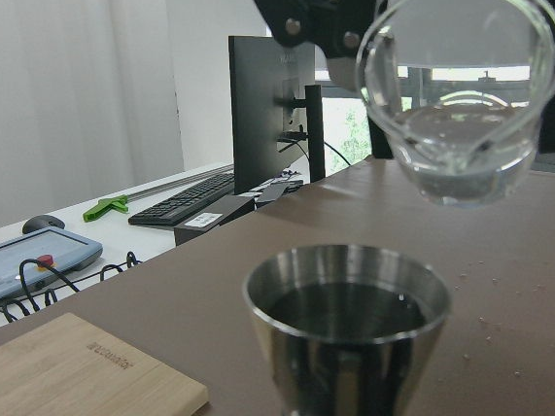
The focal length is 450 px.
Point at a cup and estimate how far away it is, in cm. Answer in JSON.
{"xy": [461, 65], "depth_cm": 11.5}
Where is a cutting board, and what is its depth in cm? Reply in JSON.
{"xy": [68, 367], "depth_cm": 45.0}
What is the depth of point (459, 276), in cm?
63.7
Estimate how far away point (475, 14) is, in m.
0.108
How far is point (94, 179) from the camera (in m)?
2.722
